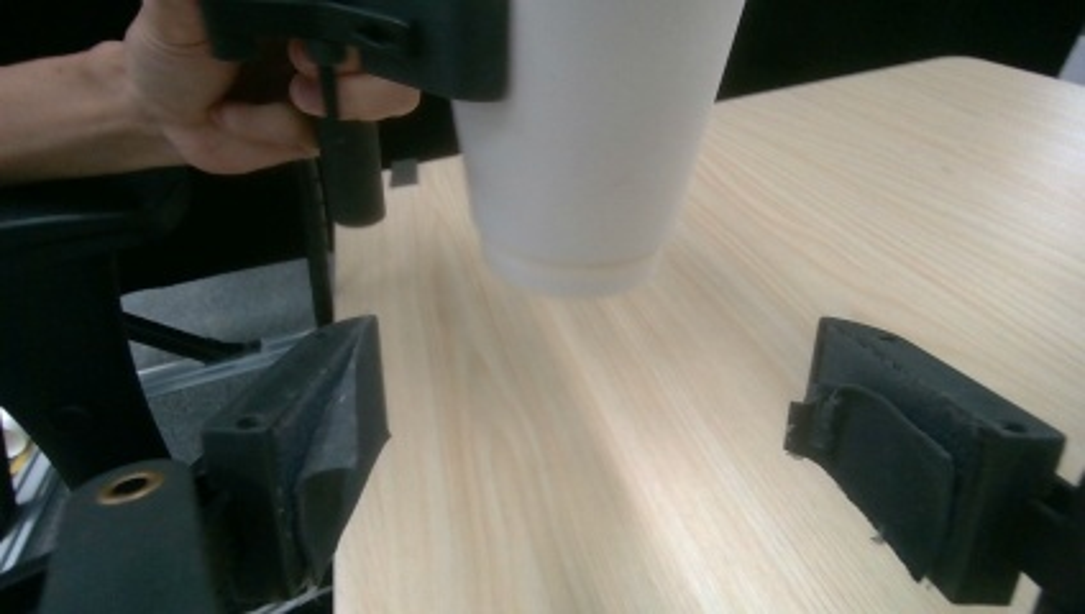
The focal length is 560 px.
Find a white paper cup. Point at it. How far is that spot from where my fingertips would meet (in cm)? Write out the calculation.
Where the fingertips would meet: at (585, 339), depth ≈ 11.2 cm
White paper cup: at (582, 147), depth ≈ 13.8 cm
Forward = object depth − fingertip depth = 13.8 − 11.2 = 2.6 cm
Right of the fingertips ≈ 0.1 cm
Down from the fingertips ≈ -4.6 cm
Straight-line distance = √(forward² + right² + down²) = √(2.6² + 0.1² + (-4.6)²) = 5.3 cm
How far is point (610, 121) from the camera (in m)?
0.133
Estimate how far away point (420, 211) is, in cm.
37.6
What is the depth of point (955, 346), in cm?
23.8
